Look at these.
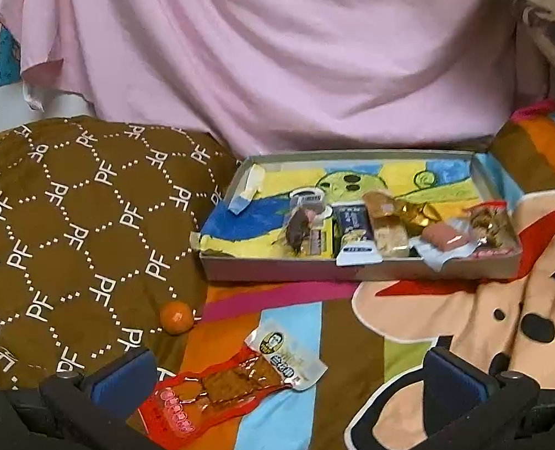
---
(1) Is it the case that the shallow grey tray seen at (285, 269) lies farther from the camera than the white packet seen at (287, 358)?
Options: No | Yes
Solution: Yes
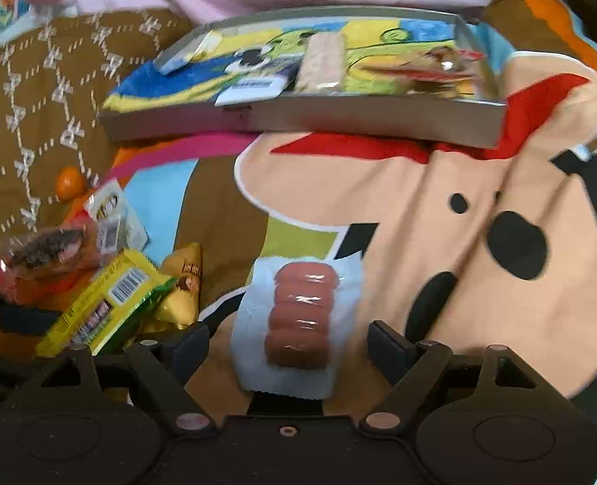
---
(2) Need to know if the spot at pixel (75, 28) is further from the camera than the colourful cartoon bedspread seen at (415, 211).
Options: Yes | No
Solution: Yes
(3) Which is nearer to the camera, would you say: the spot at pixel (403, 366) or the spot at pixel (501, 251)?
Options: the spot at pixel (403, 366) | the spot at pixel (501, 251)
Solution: the spot at pixel (403, 366)
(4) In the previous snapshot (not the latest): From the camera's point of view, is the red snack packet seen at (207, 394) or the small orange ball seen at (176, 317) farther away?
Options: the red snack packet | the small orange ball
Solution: the small orange ball
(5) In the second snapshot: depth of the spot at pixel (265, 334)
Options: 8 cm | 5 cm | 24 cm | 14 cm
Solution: 14 cm
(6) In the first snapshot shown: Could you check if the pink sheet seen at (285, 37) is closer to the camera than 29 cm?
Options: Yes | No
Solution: No
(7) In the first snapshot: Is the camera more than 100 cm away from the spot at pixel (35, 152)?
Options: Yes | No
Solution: No
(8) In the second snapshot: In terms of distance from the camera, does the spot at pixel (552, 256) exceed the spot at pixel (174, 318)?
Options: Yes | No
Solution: No
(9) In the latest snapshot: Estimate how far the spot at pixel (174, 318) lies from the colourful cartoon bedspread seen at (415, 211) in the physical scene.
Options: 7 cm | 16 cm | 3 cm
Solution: 16 cm
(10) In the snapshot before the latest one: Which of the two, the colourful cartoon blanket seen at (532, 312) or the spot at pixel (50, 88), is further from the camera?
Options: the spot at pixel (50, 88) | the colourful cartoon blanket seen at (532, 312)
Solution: the spot at pixel (50, 88)
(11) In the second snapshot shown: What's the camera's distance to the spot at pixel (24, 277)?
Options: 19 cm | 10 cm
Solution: 19 cm
